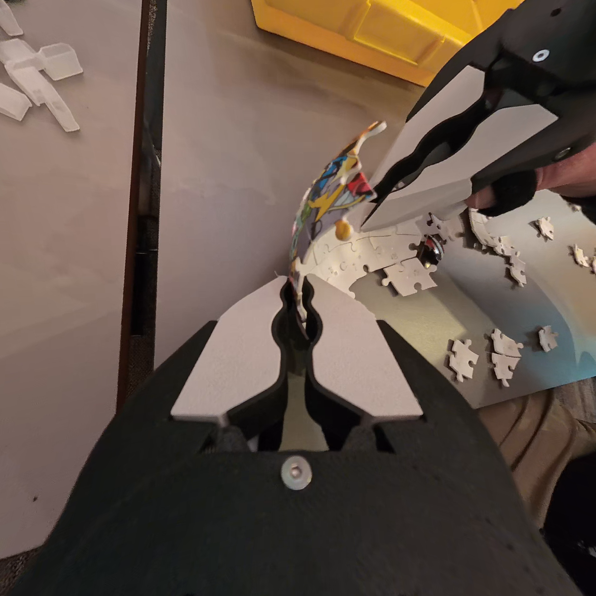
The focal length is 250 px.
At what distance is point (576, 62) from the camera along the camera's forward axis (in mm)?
115

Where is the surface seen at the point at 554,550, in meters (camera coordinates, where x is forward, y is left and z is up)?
(0.229, -0.234, -0.229)

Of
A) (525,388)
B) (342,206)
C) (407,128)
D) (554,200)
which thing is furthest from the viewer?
(554,200)

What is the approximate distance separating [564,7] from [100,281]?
0.26m

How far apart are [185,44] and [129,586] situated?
0.764 ft

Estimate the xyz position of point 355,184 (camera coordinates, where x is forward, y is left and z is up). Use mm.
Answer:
(78, -18, 36)

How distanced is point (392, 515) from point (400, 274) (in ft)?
0.59

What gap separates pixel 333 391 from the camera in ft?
0.22

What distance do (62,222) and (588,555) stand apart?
1.474 ft

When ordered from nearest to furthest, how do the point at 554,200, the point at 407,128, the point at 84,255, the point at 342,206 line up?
the point at 342,206, the point at 84,255, the point at 407,128, the point at 554,200

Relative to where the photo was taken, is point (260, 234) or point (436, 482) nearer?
point (436, 482)

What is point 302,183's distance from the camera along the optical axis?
0.17 metres

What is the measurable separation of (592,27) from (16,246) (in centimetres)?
28.1

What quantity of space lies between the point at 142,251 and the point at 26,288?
1.94 inches

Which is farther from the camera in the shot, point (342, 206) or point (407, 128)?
point (407, 128)

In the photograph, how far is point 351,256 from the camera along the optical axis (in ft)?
0.59

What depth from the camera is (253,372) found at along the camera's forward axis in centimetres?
7.4

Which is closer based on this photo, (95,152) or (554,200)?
(95,152)

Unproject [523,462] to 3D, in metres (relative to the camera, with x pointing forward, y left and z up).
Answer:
(0.289, -0.261, -0.188)

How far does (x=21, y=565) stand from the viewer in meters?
0.10

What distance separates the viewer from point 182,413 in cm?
6.4

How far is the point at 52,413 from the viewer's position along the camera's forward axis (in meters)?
0.11

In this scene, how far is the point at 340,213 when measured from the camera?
78 mm
